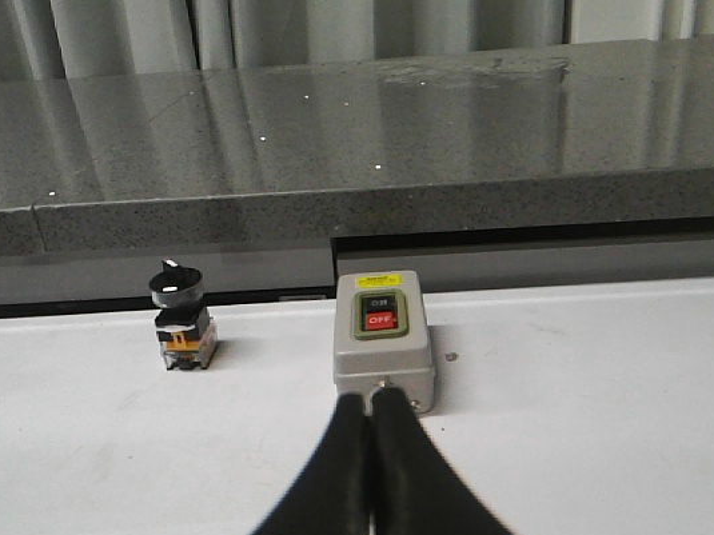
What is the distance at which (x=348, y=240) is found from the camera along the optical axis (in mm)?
527

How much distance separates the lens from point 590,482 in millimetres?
340

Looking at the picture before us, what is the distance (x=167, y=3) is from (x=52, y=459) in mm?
812

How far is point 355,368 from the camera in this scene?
0.380 m

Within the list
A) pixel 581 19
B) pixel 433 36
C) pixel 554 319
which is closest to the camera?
pixel 554 319

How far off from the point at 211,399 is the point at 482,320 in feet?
0.666

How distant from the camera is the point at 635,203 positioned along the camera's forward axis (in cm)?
48.5

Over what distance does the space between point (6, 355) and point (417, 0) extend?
84.7cm

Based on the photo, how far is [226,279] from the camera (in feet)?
1.786

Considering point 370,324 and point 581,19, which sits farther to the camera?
point 581,19

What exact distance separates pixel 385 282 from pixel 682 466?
20.4 centimetres

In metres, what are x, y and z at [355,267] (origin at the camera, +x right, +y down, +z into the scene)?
(-0.001, 0.000, 0.536)

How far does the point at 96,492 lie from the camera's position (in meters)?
0.363

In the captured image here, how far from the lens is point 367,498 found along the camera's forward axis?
82 mm

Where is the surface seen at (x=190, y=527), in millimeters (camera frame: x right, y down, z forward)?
(-84, 132, 337)

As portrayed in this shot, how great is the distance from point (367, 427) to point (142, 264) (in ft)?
1.558

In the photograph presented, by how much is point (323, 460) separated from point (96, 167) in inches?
22.19

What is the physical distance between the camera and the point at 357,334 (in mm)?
390

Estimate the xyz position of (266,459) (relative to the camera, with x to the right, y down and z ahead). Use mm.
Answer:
(-51, 109, 376)

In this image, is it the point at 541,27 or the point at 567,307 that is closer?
the point at 567,307

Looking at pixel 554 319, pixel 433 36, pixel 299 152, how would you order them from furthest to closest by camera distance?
pixel 433 36
pixel 299 152
pixel 554 319

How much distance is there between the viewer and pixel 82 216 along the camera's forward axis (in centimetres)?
50.3

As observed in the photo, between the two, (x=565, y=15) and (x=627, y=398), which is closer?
(x=627, y=398)
